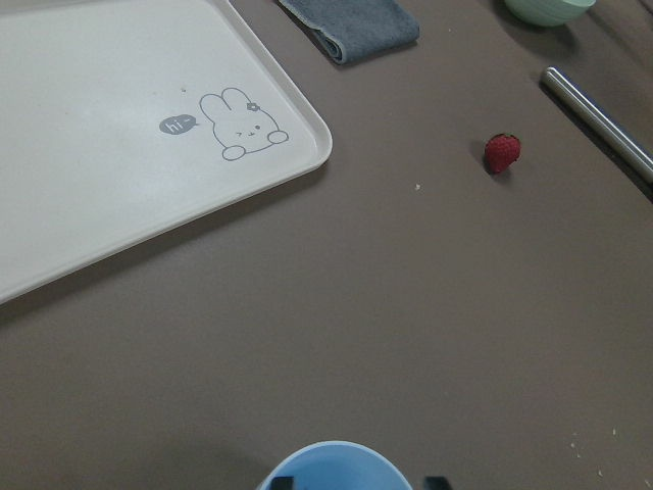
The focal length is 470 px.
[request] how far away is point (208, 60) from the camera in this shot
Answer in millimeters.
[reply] 388
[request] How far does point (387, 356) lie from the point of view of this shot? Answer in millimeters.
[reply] 318
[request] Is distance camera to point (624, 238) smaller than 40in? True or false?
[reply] true
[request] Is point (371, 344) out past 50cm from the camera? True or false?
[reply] false
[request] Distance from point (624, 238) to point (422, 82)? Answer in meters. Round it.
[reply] 0.25
